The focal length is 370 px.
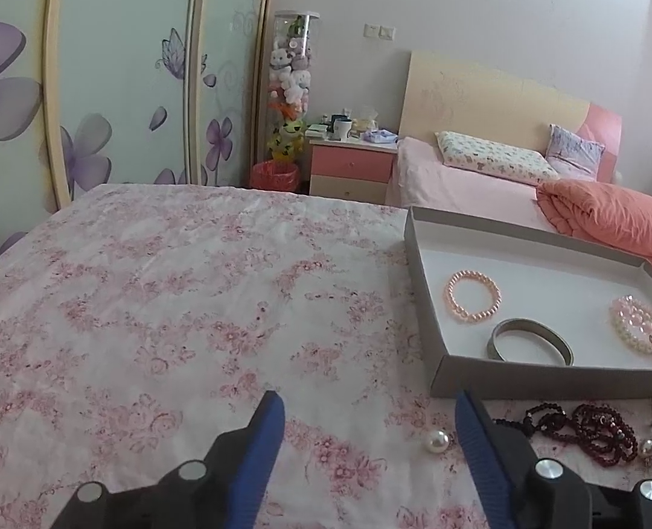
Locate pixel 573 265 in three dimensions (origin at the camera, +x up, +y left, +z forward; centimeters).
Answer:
(0.6, -28.1, 35.6)

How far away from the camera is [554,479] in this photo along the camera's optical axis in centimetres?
5.8

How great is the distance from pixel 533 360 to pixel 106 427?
0.915ft

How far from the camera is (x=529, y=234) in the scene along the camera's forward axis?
35.4 centimetres

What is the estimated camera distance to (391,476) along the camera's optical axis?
0.512 feet

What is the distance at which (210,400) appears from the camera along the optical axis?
0.619 feet

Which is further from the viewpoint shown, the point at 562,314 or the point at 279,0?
the point at 279,0

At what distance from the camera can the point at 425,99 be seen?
6.477 ft

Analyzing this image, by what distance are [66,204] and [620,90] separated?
2944 mm

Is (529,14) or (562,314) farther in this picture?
(529,14)

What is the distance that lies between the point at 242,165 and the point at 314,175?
0.485 m

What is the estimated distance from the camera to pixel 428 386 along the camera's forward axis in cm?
20.5

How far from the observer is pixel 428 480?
15.3 centimetres

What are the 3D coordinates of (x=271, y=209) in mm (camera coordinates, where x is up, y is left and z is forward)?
(62, 61, 410)

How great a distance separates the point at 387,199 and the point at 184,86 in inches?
45.22

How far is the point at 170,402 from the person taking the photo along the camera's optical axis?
0.185m

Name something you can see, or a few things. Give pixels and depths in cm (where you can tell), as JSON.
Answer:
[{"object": "grey bangle", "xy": [531, 341]}, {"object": "pink nightstand", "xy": [352, 165], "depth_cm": 196.2}, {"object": "dark red bead necklace", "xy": [596, 433]}, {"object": "pink floral cloth", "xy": [162, 337], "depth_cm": 22.7}, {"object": "shallow grey tray", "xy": [554, 382], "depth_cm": 18.4}, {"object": "pink bead bracelet", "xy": [473, 296]}]

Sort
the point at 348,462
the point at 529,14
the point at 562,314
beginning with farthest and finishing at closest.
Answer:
the point at 529,14 → the point at 562,314 → the point at 348,462
